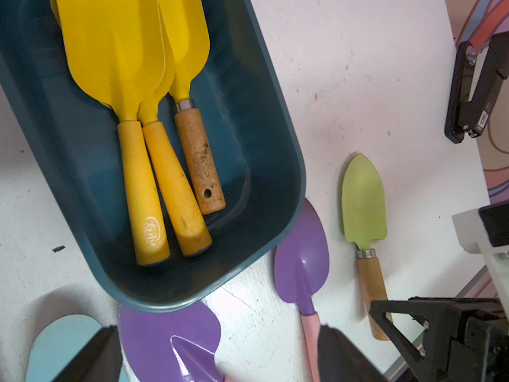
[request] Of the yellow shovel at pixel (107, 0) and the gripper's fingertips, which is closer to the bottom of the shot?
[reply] the gripper's fingertips
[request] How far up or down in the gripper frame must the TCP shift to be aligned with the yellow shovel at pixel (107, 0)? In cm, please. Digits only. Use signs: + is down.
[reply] -10.1
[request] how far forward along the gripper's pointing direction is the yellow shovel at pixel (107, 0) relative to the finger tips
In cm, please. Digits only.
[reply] 16.3
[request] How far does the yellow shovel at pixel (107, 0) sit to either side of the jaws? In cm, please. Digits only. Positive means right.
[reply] -7.3
